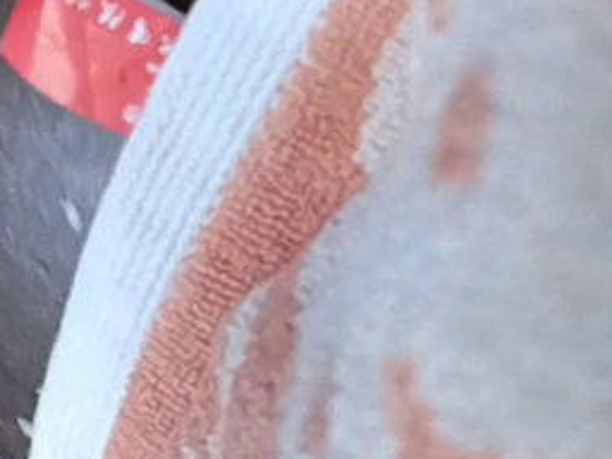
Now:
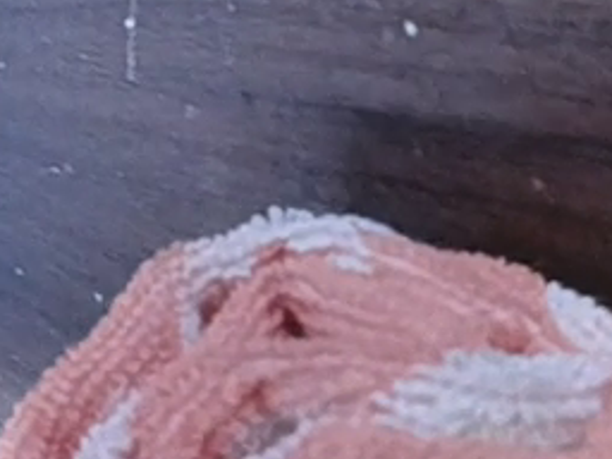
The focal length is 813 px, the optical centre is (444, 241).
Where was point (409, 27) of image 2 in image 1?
out of view
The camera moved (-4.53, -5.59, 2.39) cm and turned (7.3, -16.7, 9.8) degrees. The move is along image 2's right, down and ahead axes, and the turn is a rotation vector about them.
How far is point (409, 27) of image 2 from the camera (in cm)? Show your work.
Match in image 1: out of view, so can't triangulate
Estimated depth ≈ 9.0 cm
